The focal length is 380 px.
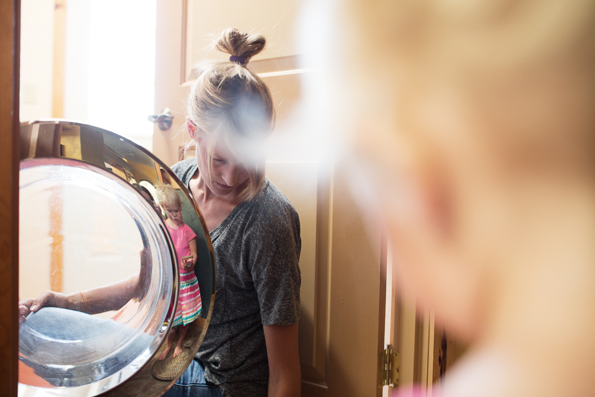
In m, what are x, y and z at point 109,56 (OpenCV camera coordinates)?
(-1.27, -0.95, 2.54)

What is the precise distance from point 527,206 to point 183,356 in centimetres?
66

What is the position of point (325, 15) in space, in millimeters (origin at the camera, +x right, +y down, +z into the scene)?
(69, -457, 942)

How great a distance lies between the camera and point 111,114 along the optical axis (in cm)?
250

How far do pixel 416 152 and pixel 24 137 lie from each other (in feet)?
2.32

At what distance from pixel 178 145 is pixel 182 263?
2.49 ft

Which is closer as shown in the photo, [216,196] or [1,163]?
[1,163]

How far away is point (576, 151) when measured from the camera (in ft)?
2.08

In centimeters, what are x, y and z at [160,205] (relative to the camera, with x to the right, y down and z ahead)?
(-21, 1, 57)

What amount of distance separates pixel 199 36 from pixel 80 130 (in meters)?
0.81

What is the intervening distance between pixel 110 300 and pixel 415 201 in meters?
0.66

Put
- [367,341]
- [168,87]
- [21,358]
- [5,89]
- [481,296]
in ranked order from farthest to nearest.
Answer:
[168,87], [367,341], [481,296], [21,358], [5,89]

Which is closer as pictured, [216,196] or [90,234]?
[90,234]

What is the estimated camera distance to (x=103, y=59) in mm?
2529

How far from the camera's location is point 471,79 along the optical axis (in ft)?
2.45

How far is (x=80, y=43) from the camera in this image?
6.57 feet

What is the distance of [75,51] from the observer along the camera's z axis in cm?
200

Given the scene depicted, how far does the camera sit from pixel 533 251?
0.70 metres

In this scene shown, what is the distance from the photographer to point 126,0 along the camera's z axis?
252 cm

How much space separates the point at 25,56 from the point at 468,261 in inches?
83.4

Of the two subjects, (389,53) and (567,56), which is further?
(389,53)

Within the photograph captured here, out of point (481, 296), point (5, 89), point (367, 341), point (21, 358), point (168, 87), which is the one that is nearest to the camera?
point (5, 89)

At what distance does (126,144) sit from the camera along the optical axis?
534 millimetres
